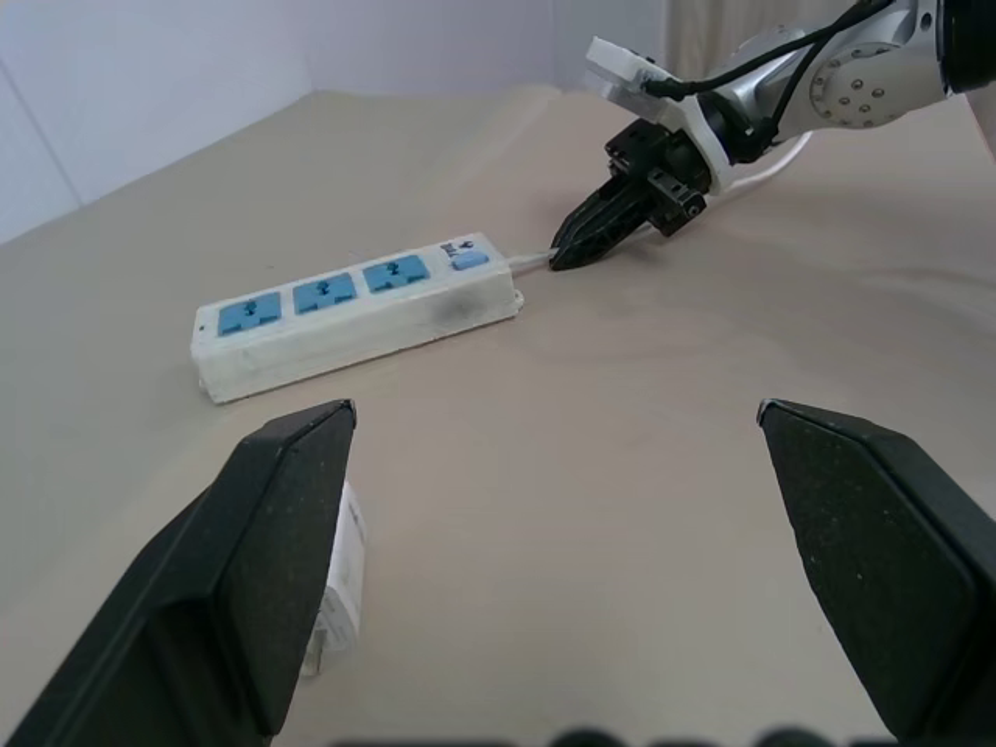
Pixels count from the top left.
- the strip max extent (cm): 17.0
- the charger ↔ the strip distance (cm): 16.0
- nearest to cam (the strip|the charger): charger
